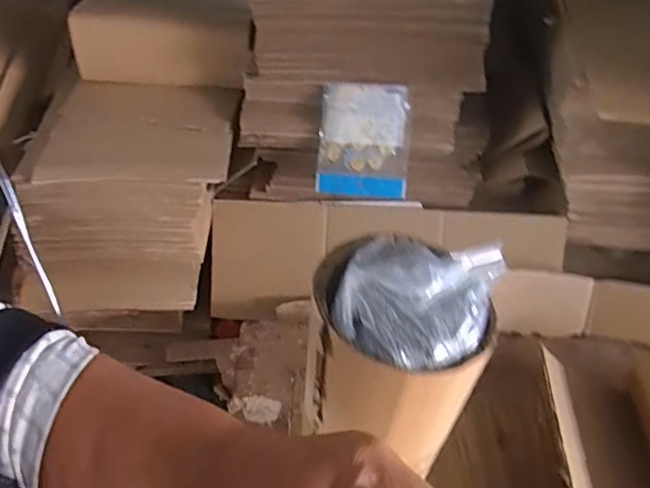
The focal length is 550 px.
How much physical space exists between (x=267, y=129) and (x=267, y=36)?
0.140m

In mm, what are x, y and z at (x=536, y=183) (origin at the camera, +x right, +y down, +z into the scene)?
(341, -97, 894)

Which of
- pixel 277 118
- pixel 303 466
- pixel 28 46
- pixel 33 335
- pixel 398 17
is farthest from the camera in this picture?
pixel 28 46

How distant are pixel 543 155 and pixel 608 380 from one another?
36.6 centimetres

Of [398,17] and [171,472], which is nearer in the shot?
[171,472]

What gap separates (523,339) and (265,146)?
51.5 cm

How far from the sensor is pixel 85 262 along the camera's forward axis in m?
0.875

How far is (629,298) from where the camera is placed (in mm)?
870

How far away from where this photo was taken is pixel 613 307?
0.880 metres

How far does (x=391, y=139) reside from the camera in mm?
843

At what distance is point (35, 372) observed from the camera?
281 mm

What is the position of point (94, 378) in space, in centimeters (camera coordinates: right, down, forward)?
(-12.0, 7.0, 28.8)

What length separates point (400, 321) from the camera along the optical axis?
1.154 feet

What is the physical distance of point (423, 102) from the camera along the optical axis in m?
0.825

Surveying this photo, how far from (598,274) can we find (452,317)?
2.221 feet

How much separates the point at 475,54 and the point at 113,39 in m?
0.558

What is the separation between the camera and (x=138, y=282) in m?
0.885

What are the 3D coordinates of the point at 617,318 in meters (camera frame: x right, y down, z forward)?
(0.466, 0.118, 0.881)

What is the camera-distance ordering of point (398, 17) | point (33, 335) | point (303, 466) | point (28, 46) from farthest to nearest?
point (28, 46)
point (398, 17)
point (33, 335)
point (303, 466)

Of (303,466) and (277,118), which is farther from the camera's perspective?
(277,118)

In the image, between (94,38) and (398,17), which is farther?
(94,38)

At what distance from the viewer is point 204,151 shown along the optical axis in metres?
0.815

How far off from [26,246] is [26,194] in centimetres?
10.0
